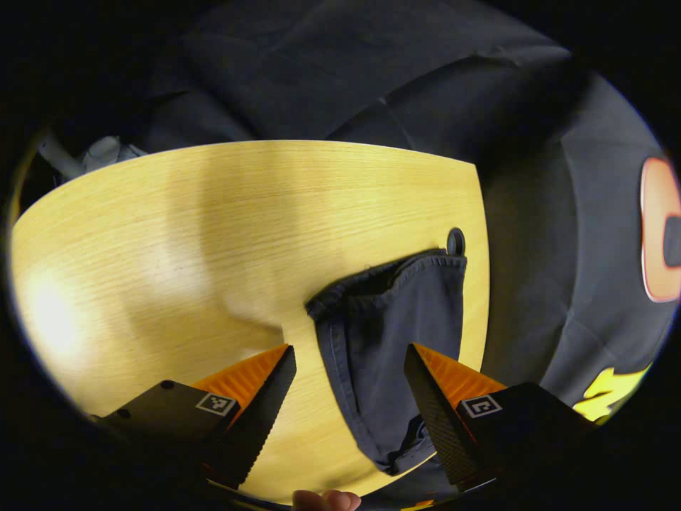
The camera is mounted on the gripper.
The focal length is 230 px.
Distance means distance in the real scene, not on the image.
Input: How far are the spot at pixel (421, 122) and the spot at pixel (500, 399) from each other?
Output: 513 millimetres
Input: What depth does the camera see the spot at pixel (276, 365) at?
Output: 114 millimetres
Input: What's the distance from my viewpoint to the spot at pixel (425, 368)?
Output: 105 millimetres
